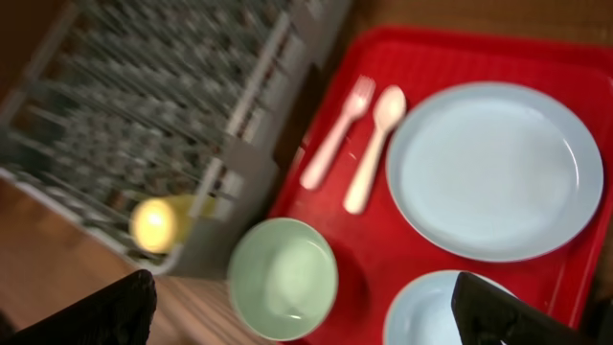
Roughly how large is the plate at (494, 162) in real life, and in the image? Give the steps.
Real size ≈ 18.4 cm
Opposite edges: (494, 82), (494, 261)
Size in the image = 261 - 82 = 179 px
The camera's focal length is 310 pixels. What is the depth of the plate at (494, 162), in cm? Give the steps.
Distance from the camera = focal length * real size / size in the image = 310 * 18.4 / 179 = 31.9 cm
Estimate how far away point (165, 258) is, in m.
0.33
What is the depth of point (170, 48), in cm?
53.3
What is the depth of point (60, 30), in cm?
56.2
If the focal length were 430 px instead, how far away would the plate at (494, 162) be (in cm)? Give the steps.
Distance from the camera = focal length * real size / size in the image = 430 * 18.4 / 179 = 44.2 cm
